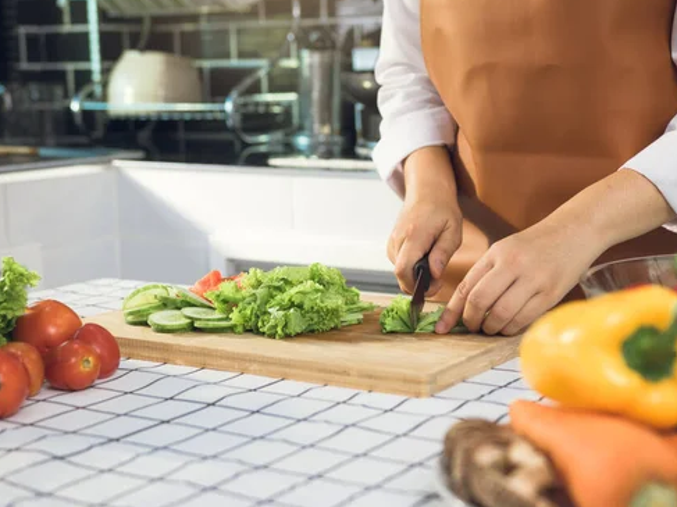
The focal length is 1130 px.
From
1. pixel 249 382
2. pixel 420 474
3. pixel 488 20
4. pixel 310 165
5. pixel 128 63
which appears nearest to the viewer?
pixel 420 474

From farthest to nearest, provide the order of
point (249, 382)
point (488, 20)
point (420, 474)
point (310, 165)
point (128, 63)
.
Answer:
point (128, 63) → point (310, 165) → point (488, 20) → point (249, 382) → point (420, 474)

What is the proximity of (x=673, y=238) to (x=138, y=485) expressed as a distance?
88 cm

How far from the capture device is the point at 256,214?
253 cm

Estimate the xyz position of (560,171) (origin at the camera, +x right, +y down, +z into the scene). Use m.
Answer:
(0.29, -0.11, 1.49)

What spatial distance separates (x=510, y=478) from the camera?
25.8 inches

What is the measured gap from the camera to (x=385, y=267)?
2350 millimetres

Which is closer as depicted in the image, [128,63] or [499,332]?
[499,332]

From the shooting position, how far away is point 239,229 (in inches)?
100

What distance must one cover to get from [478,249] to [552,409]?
900mm

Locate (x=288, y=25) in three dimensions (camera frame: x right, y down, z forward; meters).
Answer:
(-0.14, -0.63, 3.10)

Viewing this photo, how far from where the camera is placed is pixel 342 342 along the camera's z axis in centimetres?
126

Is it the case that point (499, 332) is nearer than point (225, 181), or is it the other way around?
point (499, 332)

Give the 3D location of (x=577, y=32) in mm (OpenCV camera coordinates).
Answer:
(304, -281, 1431)

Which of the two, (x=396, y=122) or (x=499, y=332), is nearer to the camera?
(x=499, y=332)

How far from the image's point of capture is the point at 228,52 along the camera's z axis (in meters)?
3.22

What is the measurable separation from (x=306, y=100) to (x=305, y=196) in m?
0.51

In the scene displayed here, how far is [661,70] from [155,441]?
0.83m

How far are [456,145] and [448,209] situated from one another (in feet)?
0.71

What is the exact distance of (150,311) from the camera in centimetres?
138

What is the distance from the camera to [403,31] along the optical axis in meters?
1.68

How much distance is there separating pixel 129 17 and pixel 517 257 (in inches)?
93.6

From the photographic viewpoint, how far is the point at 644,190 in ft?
4.20
